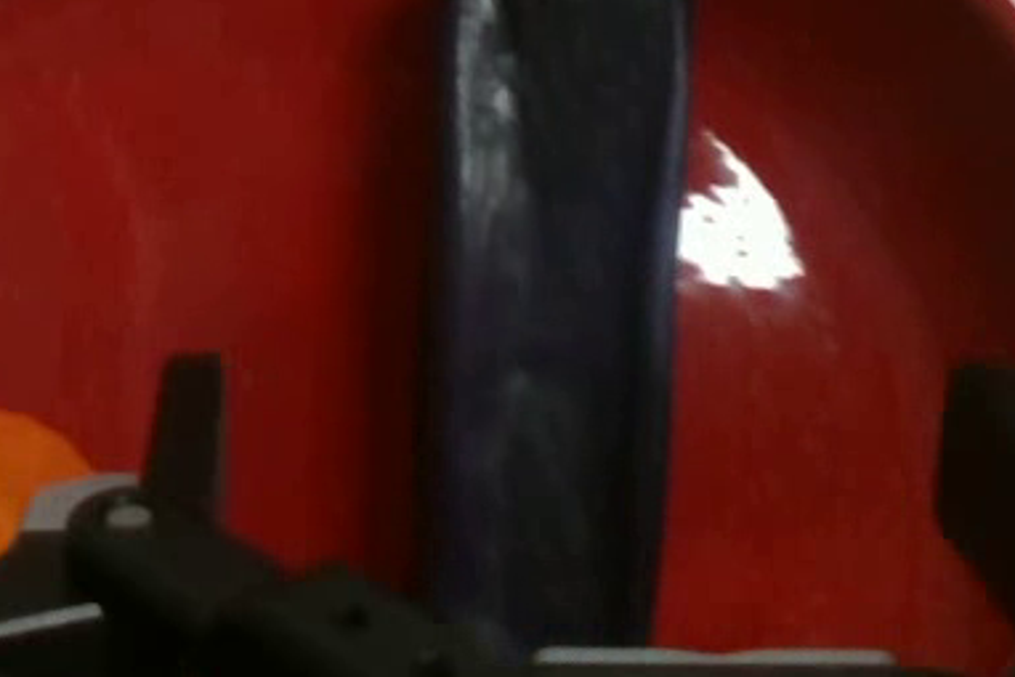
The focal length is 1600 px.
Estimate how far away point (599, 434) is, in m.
0.208
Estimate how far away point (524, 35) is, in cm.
22.6
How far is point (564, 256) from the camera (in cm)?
21.5
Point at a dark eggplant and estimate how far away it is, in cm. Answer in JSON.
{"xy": [561, 248], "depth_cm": 21.6}
